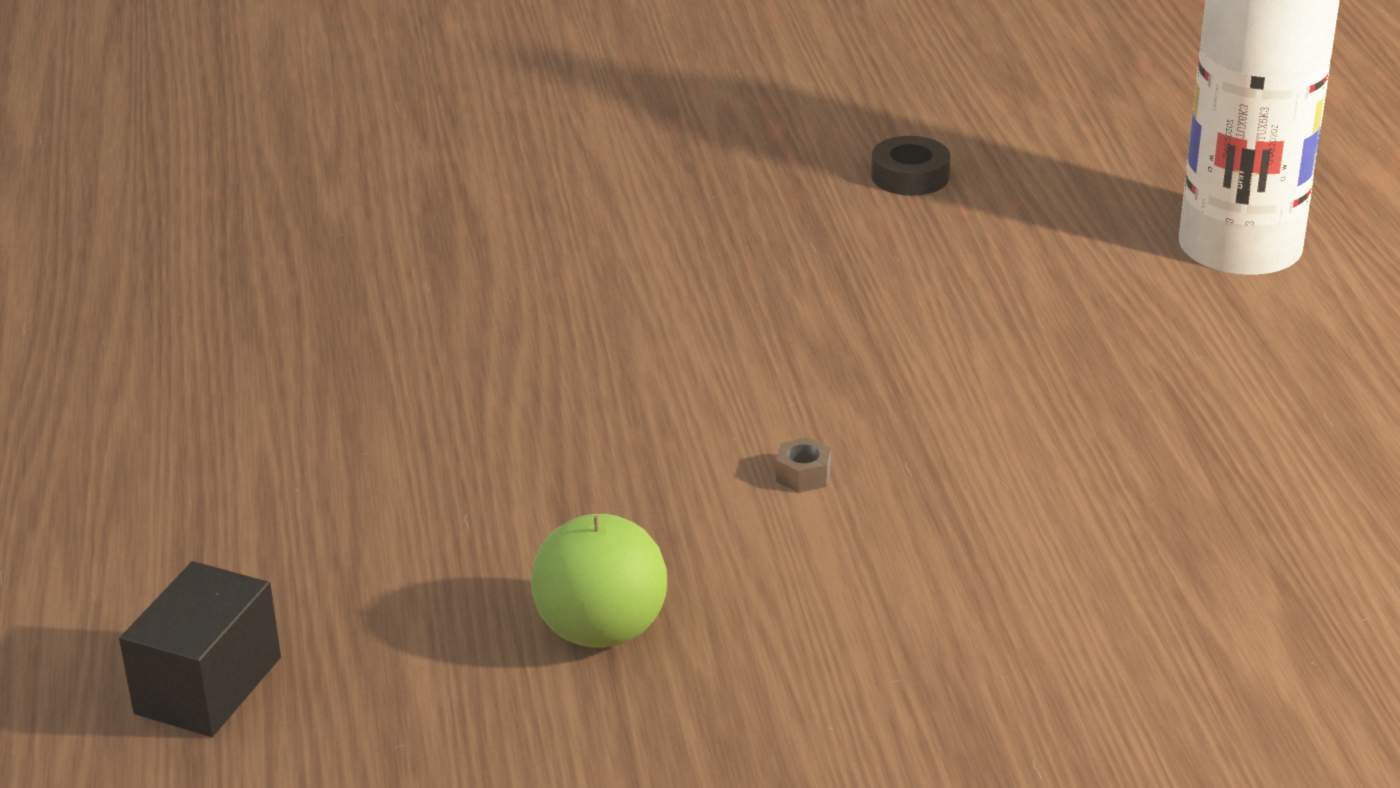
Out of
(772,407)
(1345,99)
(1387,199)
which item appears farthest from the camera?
(1345,99)

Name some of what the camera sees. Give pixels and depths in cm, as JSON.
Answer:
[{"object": "nut", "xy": [803, 464], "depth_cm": 151.3}]

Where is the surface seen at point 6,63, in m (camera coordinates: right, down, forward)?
(-0.576, -0.275, 2.025)

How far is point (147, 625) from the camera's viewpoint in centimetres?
133.1

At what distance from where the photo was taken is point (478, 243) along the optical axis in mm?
1773

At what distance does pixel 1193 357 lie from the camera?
1637 millimetres

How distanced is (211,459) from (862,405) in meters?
0.421

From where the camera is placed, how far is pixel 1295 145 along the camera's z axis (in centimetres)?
167.0

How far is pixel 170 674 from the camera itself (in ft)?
4.340

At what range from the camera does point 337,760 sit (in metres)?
1.323

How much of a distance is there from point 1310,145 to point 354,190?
27.58 inches

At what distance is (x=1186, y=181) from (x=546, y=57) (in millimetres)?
569

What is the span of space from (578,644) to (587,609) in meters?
0.036

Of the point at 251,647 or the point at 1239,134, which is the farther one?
the point at 1239,134

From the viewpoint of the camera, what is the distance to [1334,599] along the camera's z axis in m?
1.424

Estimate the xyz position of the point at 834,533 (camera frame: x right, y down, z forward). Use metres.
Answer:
(0.082, 0.085, 1.483)

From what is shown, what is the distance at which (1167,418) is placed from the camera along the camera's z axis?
1578 millimetres

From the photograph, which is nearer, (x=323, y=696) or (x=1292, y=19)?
(x=323, y=696)
